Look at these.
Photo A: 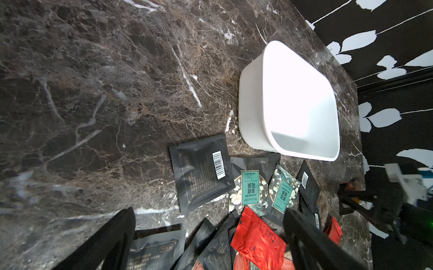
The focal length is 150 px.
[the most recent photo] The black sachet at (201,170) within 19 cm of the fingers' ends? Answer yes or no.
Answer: yes
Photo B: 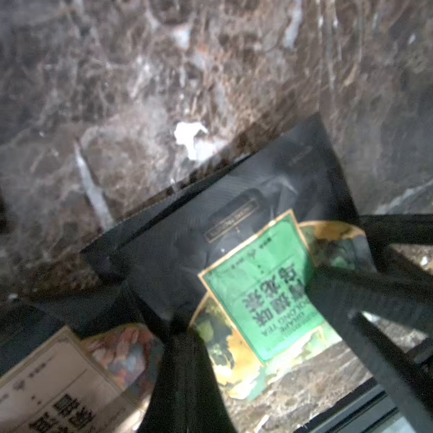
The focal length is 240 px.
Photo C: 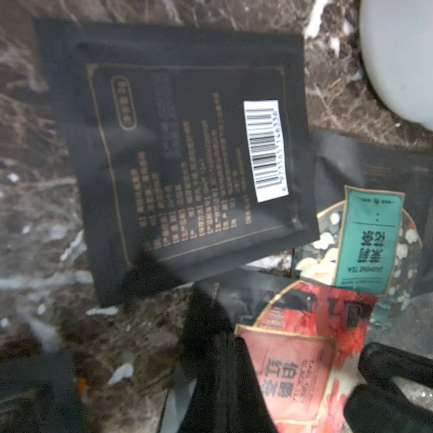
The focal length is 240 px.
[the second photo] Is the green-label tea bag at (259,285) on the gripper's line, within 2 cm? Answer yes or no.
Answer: no
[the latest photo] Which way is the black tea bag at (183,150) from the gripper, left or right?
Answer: left
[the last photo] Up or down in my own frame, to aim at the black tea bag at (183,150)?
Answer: up
